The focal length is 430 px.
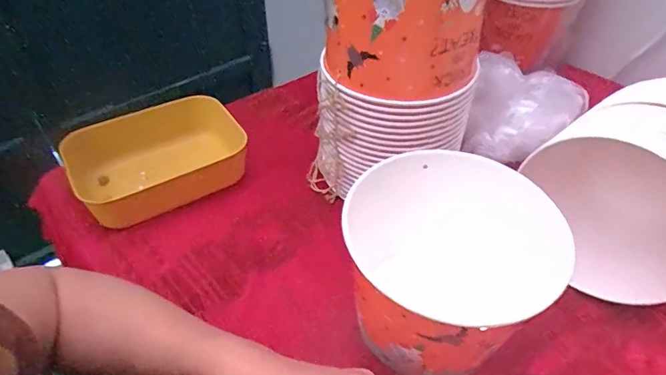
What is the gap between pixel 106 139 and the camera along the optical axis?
1.788 feet

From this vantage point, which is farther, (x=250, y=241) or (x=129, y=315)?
(x=250, y=241)

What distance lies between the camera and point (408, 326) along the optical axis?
29.7 cm

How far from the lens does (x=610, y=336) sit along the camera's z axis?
0.391 m

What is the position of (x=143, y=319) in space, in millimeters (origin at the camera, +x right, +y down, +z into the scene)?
(-151, 105, 344)

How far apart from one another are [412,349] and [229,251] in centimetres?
23.0

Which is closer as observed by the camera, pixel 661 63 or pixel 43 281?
pixel 43 281

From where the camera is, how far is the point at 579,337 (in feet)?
1.275

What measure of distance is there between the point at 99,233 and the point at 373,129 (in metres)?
0.325

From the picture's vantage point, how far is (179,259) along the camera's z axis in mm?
458

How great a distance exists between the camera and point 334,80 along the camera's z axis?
1.401 ft

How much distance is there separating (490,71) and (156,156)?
1.400 ft

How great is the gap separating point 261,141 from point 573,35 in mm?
510

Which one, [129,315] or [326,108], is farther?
[326,108]

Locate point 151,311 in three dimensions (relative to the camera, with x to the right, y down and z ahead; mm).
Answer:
(-147, 100, 348)

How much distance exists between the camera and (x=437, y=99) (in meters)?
0.411

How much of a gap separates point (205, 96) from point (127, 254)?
231mm

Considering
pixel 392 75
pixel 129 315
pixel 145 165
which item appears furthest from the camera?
pixel 145 165

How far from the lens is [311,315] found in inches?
16.77

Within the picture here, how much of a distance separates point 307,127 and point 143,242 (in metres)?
0.274

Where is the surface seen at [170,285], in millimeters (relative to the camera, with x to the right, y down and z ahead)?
(-165, 100, 437)

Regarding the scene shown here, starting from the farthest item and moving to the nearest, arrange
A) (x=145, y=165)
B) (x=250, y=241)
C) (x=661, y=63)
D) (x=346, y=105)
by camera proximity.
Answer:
(x=661, y=63) > (x=145, y=165) > (x=250, y=241) > (x=346, y=105)

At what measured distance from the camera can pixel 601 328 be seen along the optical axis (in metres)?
0.395
